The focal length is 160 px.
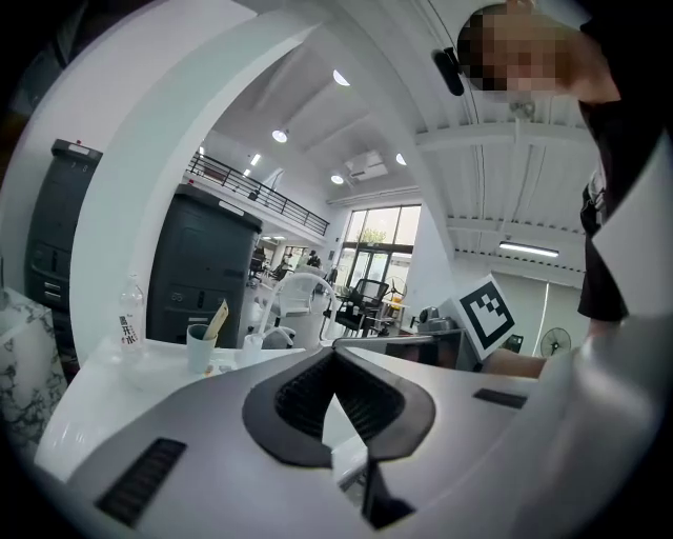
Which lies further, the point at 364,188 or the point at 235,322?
the point at 364,188

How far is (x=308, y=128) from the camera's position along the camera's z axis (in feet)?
12.90

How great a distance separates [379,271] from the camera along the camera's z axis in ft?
17.96

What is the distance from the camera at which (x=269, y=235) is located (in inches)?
242.30

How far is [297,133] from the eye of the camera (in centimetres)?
415.9

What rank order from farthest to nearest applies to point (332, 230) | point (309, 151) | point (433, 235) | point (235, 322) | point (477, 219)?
point (332, 230) > point (309, 151) > point (433, 235) > point (477, 219) > point (235, 322)

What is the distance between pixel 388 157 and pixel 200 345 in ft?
18.95

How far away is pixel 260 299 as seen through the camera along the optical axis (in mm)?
1430

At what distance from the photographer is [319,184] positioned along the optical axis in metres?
6.46

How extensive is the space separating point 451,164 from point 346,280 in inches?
201.95

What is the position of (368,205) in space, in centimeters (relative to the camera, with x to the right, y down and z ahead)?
(138.1, -257.9, 608.1)

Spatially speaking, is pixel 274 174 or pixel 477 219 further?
pixel 274 174

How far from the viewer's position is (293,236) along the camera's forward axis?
6.53 meters

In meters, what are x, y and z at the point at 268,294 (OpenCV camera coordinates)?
(-0.624, 0.235, 1.434)

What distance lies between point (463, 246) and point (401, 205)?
273.0cm

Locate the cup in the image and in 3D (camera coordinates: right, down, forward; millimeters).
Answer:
[200, 350], at (-324, 195, 292)

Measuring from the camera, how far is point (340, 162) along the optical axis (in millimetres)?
5162

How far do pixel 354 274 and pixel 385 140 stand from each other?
4.61 meters
